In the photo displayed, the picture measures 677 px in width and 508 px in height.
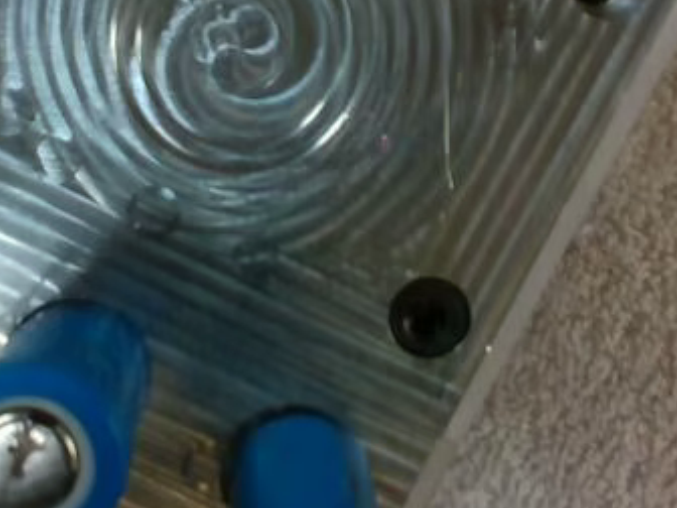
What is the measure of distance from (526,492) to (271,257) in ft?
0.29

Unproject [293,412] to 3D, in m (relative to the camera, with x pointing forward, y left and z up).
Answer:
(0.159, 0.006, -0.021)

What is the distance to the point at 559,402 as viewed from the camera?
222 mm

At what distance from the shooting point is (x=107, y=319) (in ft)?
0.49

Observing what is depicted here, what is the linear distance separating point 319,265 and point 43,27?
4.6 centimetres

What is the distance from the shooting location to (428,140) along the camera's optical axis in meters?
0.16

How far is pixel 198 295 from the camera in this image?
0.16 meters

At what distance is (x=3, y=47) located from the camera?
0.498 ft

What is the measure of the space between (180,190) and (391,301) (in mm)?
31

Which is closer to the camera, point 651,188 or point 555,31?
point 555,31

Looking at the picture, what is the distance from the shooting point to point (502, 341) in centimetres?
16.4

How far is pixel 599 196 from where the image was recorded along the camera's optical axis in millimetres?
220

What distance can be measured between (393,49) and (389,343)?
0.04 meters

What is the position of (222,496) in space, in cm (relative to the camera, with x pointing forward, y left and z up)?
(16.0, 1.5, -3.2)

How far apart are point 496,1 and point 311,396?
5.6cm

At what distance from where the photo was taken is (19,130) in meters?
0.15

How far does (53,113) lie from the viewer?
0.15 metres

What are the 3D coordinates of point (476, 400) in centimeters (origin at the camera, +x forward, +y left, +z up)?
(16.5, -1.8, -1.9)

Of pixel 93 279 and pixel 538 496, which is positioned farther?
pixel 538 496

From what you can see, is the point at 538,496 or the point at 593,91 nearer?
the point at 593,91

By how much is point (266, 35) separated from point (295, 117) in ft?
0.04
